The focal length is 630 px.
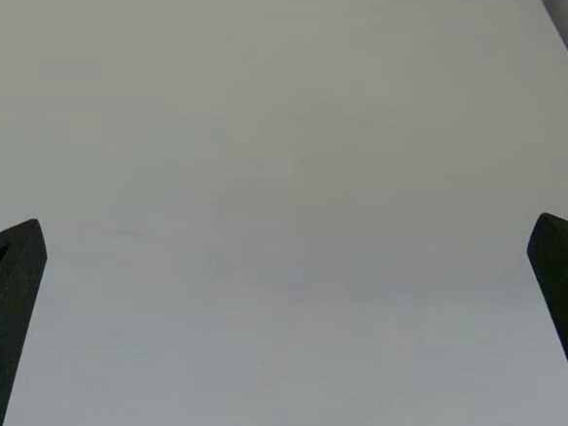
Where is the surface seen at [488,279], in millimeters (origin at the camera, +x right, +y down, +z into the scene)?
(128, 43, 405)

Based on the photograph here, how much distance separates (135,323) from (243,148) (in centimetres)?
17.8

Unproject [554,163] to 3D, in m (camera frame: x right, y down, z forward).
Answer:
(0.204, -0.036, 0.501)

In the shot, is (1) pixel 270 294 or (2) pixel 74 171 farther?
(2) pixel 74 171

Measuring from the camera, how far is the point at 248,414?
31.6cm

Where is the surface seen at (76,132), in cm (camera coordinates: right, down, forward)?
(-15.9, -6.1, 47.2)

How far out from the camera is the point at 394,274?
0.399 metres

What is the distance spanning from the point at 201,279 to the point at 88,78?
9.50 inches

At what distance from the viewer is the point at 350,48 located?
0.602 metres

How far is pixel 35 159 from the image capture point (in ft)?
1.459

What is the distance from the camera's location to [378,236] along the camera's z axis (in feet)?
1.385

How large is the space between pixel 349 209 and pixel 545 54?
309 millimetres

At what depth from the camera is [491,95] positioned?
56.5cm

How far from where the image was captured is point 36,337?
1.096 ft

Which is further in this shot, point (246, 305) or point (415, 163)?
point (415, 163)

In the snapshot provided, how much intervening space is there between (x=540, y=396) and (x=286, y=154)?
0.238 metres

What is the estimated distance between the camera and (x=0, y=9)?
599 millimetres

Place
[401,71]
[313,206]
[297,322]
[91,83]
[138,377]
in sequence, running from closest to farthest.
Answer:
[138,377] → [297,322] → [313,206] → [91,83] → [401,71]

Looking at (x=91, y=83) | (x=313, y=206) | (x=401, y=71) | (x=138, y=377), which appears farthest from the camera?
(x=401, y=71)

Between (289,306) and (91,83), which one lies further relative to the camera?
(91,83)

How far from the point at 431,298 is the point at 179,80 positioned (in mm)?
283

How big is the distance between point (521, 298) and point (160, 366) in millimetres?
224

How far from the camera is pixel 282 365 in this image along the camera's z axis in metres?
0.341
